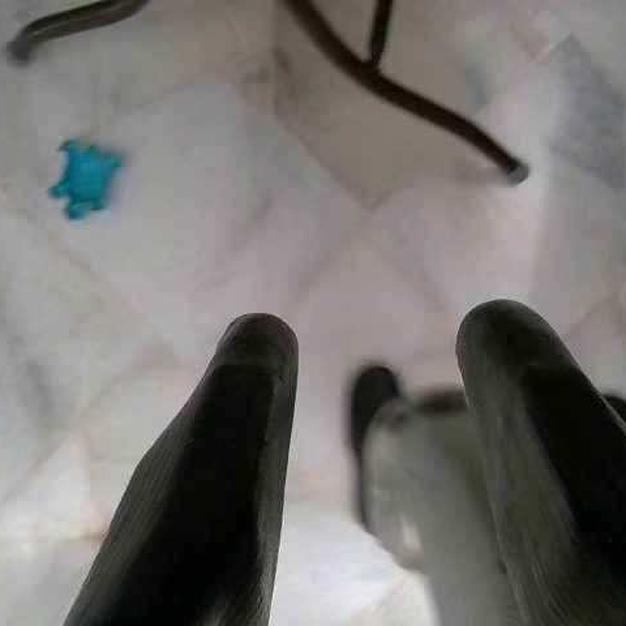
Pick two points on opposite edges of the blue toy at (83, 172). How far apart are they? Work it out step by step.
True size ≈ 9.0 cm
Edge pixels: (68, 214), (94, 145)
Size in pixels = √((94 - 68)² + (214 - 145)²) = 74 px
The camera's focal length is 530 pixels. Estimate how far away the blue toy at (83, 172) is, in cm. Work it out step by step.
Distance = focal length · true size / size in pixels = 530 · 9.0 / 74 = 64.5 cm
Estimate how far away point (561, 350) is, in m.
0.09
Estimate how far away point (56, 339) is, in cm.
63.5
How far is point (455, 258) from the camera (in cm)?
64.8
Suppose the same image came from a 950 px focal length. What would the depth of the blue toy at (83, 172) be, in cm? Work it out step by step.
Distance = focal length · true size / size in pixels = 950 · 9.0 / 74 = 115.5 cm
